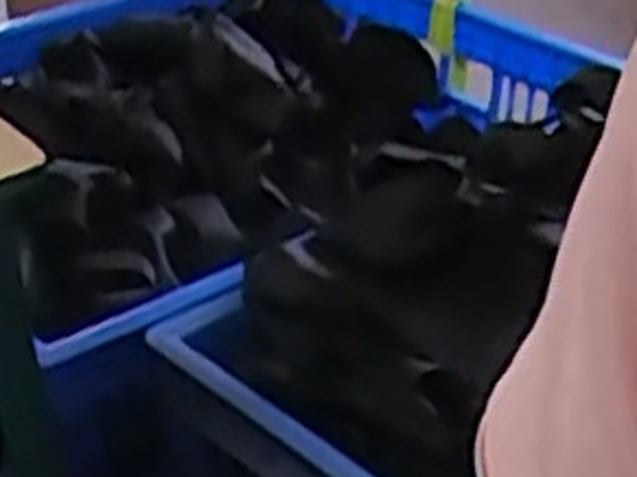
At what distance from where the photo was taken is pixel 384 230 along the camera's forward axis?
1.148 meters

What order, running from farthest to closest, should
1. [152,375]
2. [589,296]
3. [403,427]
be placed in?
[152,375] > [403,427] > [589,296]

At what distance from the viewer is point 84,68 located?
5.392ft

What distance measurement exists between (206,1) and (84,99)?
0.650ft

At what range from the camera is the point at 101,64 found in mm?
1601

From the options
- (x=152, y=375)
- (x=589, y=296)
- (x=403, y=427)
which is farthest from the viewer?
(x=152, y=375)

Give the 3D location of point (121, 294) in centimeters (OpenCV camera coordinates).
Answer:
(-17.4, 4.9, 119.9)

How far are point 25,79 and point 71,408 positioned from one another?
24.42 inches

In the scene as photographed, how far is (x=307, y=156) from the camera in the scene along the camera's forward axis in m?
1.527

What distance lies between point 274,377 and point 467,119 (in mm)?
744

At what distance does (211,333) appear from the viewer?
112.3cm

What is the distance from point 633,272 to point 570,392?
5.9 cm

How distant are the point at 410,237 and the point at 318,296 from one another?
0.290ft

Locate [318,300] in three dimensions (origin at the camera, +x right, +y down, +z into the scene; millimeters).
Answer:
(0, 51, 1123)

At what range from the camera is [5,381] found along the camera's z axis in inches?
41.79

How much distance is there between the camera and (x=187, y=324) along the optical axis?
3.698 ft

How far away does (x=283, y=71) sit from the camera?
1.648 meters

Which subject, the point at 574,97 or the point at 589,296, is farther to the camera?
the point at 574,97

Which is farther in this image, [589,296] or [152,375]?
[152,375]

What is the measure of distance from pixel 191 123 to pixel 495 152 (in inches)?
16.56

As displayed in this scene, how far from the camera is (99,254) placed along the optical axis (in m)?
1.328

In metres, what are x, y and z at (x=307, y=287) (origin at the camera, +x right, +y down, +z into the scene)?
(-0.009, 0.041, 1.148)
